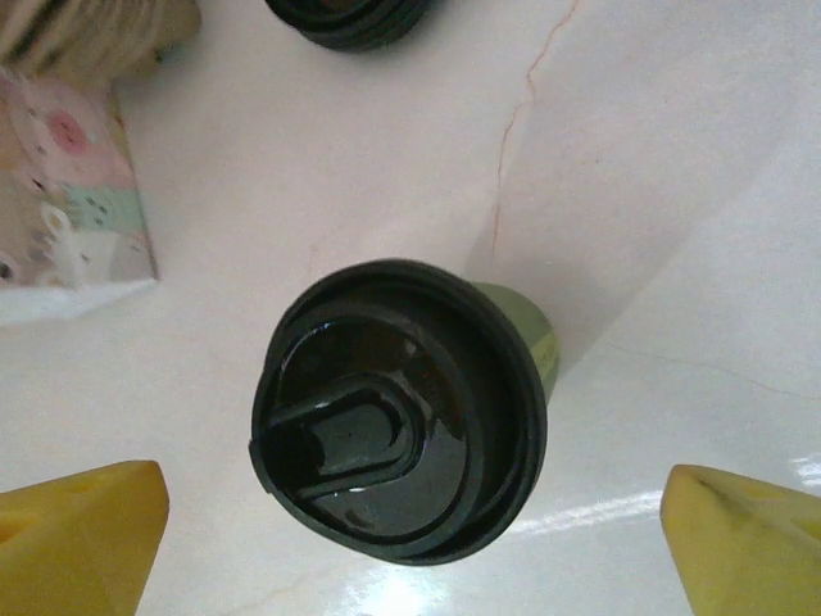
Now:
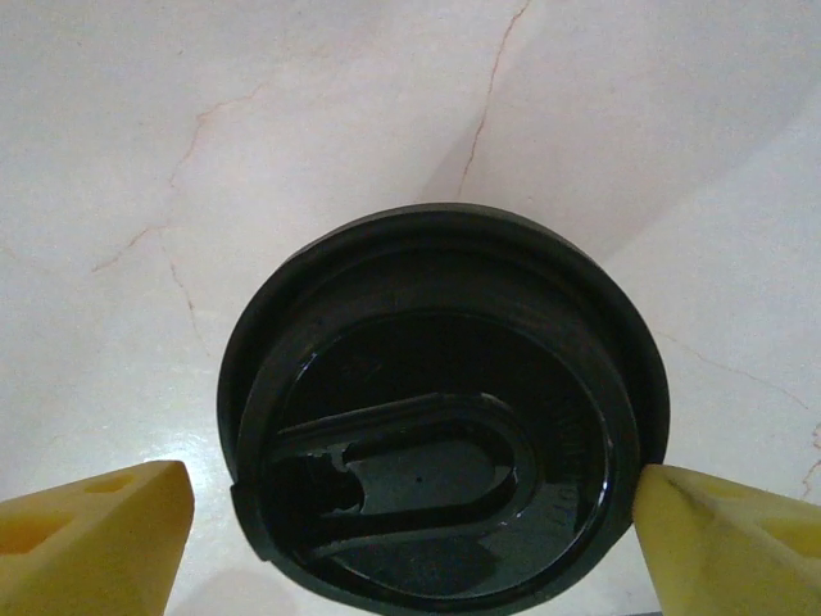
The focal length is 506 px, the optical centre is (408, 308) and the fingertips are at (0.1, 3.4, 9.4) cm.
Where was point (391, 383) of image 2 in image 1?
[330, 369]
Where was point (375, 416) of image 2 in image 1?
[322, 391]
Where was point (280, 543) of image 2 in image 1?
[276, 482]
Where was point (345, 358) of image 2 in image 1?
[303, 357]
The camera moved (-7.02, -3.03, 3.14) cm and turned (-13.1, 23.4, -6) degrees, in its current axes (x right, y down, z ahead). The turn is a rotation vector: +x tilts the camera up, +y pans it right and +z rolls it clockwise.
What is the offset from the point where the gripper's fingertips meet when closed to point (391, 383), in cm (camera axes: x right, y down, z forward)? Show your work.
Match in image 1: (330, 369)
Lens distortion: small
Without the rotation = (330, 369) rotated by (13.1, -23.4, 6) degrees = (88, 229)
Disparity in x = 88 − 391 = -303 px
Pixels from centre = 88 − 408 = -320 px
Depth = (focal length × move right − pixels from centre × move ahead) / disparity = (506 × (-7.02) − (-320) × 3.14) / (-303) = (-3552.12 − (-1004.8)) / (-303) = -2547.32 / (-303) = 8.4 cm
Right of the camera = (x − centre x) × depth / focal length = (391 − 408) × 8.4 / 506 = -0.3 cm
Down from the camera = (y − centre y) × depth / focal length = (383 − 308) × 8.4 / 506 = 1.2 cm
Offset = (right, down, depth) − fingertips = (-0.3, 1.2, 8.4) − (0.1, 3.4, 9.4) = (-0.4, -2.2, -1.0) cm
Would closing now pinch that exact spot? no
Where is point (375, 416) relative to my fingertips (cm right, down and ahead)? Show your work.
Match in image 1: (322, 391)
Lens distortion: small
Without the rotation = (322, 391) rotated by (13.1, -23.4, 6) degrees = (77, 254)
Disparity in x = 77 − 375 = -298 px
Pixels from centre = 77 − 408 = -331 px
Depth = (focal length × move right − pixels from centre × move ahead) / disparity = (506 × (-7.02) − (-331) × 3.14) / (-298) = (-3552.12 − (-1039.34)) / (-298) = -2512.78 / (-298) = 8.4 cm
Right of the camera = (x − centre x) × depth / focal length = (375 − 408) × 8.4 / 506 = -0.5 cm
Down from the camera = (y − centre y) × depth / focal length = (416 − 308) × 8.4 / 506 = 1.8 cm
Offset = (right, down, depth) − fingertips = (-0.5, 1.8, 8.4) − (0.1, 3.4, 9.4) = (-0.6, -1.6, -1.0) cm
Would closing now pinch that exact spot? no
